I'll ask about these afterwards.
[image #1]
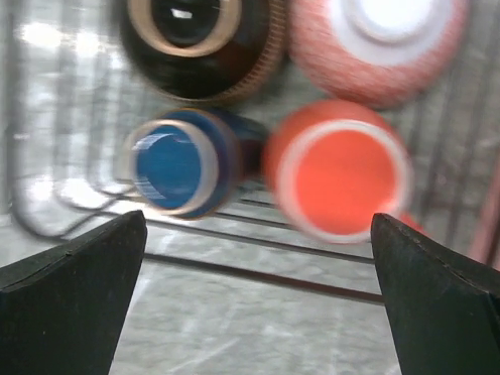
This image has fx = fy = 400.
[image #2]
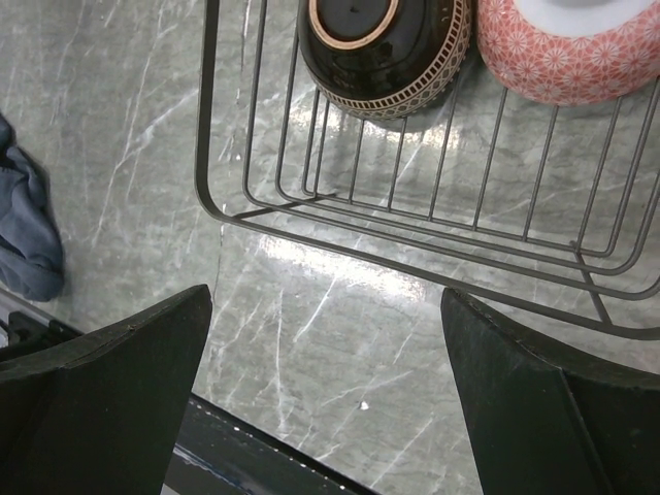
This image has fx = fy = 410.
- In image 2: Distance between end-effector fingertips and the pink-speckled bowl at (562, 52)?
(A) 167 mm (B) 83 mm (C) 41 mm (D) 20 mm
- A
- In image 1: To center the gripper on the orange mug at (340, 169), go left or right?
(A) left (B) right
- B
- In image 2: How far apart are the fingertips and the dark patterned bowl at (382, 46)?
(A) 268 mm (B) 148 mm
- B
